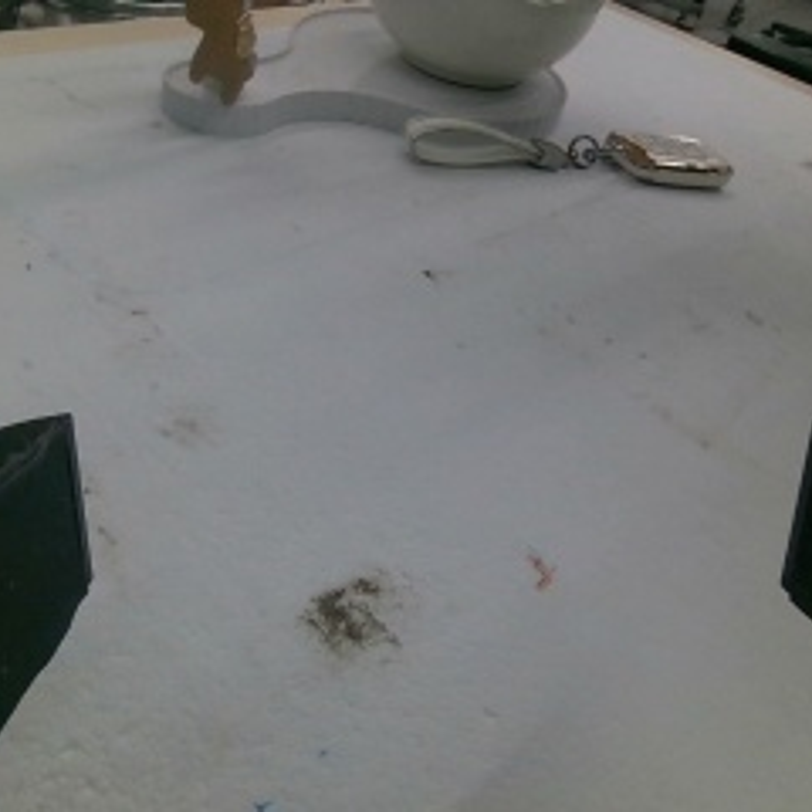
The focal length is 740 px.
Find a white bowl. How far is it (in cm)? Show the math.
Location: (478, 42)
Opposite edges: (397, 43), (576, 43)
Apparent size = 576 − 397 = 179 px
Physical size ≈ 9.8 cm
Depth = focal length × physical size ÷ apparent size = 740 × 9.8 ÷ 179 = 40.5 cm
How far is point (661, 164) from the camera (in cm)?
39.3
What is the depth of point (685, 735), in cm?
17.5
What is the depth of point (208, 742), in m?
0.15
